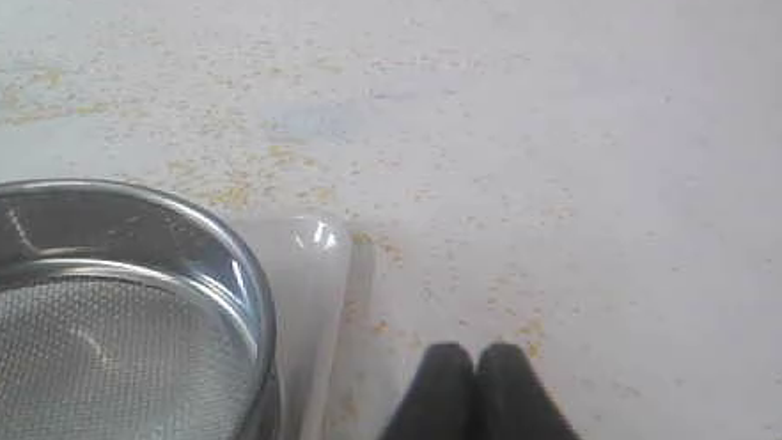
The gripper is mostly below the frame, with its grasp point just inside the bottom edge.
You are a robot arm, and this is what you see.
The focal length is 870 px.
Determine how far the end effector tips are from the sieve at pixel <61, 396>. -> about 252 millimetres
